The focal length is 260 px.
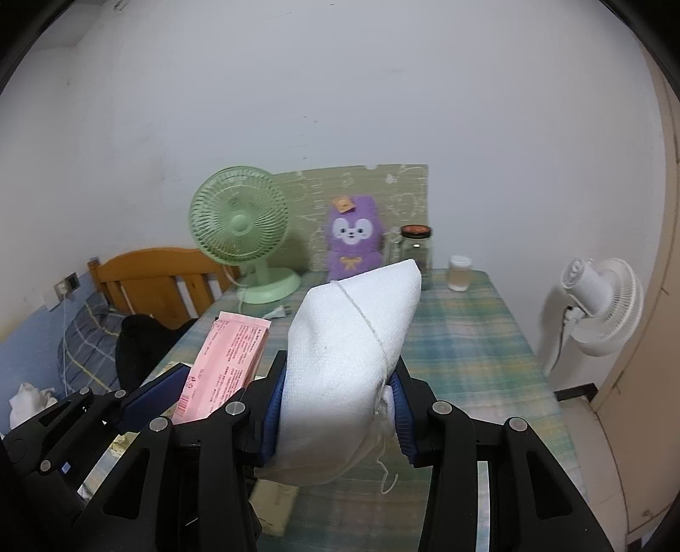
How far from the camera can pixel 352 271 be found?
0.598m

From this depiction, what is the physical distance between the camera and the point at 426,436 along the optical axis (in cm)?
6.9

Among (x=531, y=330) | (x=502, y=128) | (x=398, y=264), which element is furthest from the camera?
(x=531, y=330)

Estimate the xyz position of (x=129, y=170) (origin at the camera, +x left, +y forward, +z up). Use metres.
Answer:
(0.756, 0.649, 0.444)

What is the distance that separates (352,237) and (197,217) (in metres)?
0.341

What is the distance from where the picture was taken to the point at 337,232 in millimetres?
599

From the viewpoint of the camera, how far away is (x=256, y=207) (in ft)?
1.576

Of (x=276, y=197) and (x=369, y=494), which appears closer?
(x=369, y=494)

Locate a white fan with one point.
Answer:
[599, 301]

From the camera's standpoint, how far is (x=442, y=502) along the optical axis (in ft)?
0.132

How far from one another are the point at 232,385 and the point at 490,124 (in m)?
0.716

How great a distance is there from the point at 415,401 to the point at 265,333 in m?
0.100

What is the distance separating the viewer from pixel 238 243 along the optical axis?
1.640 ft

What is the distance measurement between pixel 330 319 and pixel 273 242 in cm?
47.2

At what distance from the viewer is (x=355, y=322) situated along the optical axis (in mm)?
95

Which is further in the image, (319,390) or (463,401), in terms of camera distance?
(463,401)

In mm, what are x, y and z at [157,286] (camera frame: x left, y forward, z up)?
(702, 847, 24)

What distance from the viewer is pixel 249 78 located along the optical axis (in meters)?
0.487
